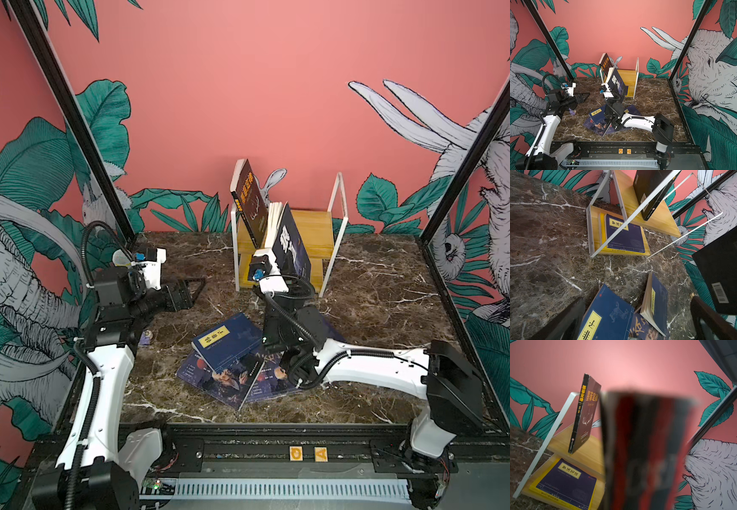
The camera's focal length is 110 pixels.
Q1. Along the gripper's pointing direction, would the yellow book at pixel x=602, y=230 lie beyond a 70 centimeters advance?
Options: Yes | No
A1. No

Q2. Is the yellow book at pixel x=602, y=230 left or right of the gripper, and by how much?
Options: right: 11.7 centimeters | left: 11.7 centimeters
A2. left: 11.7 centimeters

